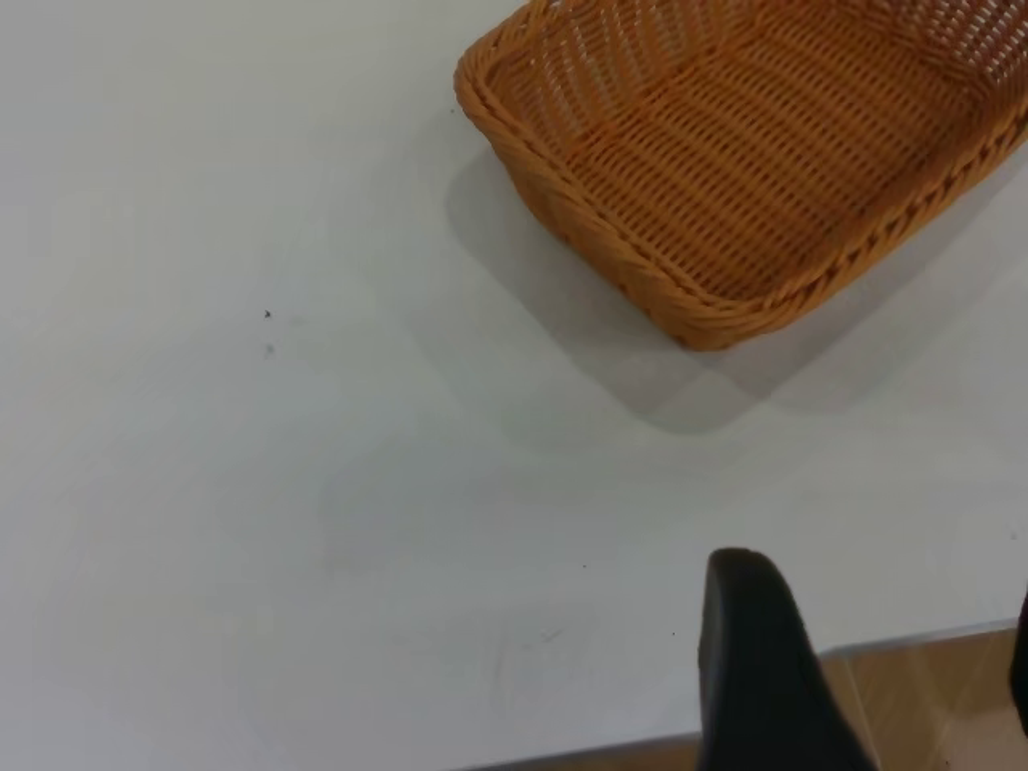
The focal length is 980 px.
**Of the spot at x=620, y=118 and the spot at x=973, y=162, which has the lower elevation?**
spot at x=620, y=118

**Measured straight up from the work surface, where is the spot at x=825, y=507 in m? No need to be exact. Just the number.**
0.00

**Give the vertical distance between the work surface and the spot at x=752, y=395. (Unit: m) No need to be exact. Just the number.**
0.00

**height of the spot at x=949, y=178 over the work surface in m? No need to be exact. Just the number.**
0.09

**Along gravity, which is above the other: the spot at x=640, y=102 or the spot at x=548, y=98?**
spot at x=548, y=98

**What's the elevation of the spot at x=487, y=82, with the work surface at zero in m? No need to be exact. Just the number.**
0.08

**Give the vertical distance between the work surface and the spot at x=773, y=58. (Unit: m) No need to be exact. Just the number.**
0.02

